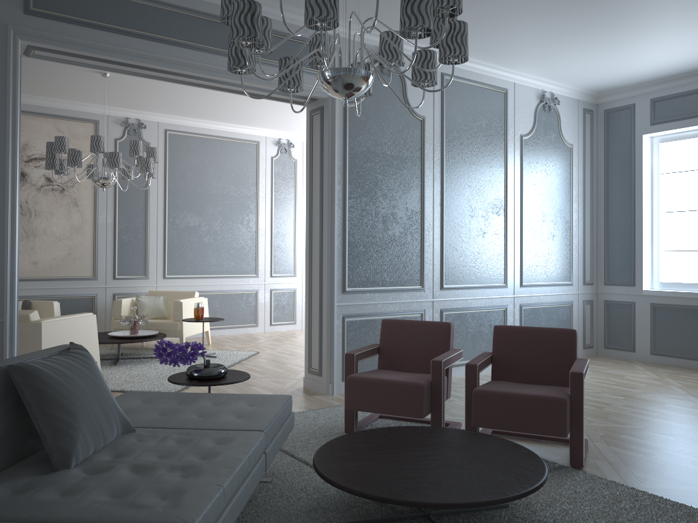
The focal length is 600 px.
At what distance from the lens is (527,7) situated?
164 inches

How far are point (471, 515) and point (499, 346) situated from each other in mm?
1239

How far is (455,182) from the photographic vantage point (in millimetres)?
5199

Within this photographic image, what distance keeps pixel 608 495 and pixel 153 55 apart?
3390mm

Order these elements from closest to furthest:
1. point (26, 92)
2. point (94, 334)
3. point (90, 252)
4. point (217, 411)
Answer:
point (217, 411), point (94, 334), point (26, 92), point (90, 252)

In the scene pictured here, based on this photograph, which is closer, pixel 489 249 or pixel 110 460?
pixel 110 460

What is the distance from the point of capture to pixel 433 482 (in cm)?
206

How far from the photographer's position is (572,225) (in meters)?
6.14

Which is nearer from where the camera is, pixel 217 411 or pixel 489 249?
pixel 217 411

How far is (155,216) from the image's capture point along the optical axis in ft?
24.1

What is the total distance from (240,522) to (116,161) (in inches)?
153

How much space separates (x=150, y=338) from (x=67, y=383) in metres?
3.98

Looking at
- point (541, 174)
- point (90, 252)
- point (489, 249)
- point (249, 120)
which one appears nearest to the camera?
point (489, 249)

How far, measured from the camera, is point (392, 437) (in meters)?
2.58

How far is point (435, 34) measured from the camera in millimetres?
2540

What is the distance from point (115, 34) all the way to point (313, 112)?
5.01 feet

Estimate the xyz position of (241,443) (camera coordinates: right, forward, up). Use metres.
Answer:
(-0.37, 2.06, -0.66)

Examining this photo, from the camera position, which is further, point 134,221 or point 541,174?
point 134,221

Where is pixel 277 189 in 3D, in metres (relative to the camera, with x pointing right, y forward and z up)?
(-0.98, 8.32, 0.84)

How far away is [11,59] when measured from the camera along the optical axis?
3.26 m

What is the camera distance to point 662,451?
3162 millimetres

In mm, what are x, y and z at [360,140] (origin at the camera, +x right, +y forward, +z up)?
(86, 4611, 843)

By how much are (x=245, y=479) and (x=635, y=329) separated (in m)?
5.21
